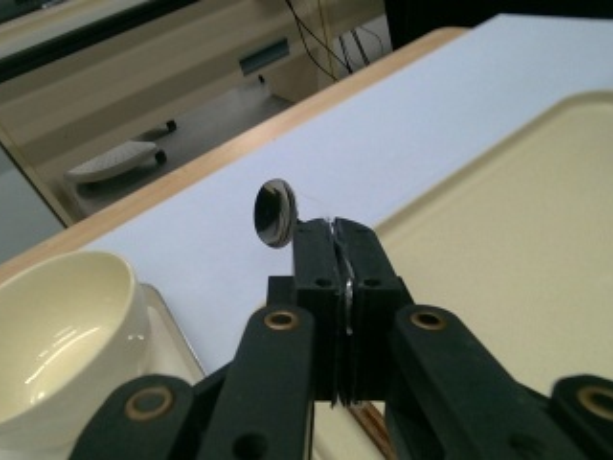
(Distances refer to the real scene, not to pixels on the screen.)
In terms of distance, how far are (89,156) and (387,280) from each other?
1456 mm

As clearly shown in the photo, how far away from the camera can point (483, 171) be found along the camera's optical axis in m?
0.339

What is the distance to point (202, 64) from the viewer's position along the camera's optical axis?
1.418 meters

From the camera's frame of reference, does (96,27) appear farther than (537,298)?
Yes

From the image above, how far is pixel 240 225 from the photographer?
0.365m

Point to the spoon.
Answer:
(276, 211)

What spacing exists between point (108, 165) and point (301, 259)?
1.881 m

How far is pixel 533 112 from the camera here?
1.293 ft

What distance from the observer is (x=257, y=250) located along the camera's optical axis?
334mm

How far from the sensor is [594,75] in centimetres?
42.0

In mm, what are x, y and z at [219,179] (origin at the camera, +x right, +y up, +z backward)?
(-92, 53, -434)

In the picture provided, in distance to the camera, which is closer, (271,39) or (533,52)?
(533,52)

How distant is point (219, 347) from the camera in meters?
0.268

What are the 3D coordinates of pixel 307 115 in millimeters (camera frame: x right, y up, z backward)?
(0, 150, -547)

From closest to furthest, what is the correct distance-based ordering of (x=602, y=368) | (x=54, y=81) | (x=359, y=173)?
(x=602, y=368) < (x=359, y=173) < (x=54, y=81)

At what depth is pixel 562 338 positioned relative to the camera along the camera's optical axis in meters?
0.222

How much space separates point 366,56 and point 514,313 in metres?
1.823

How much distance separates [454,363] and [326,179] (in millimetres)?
332
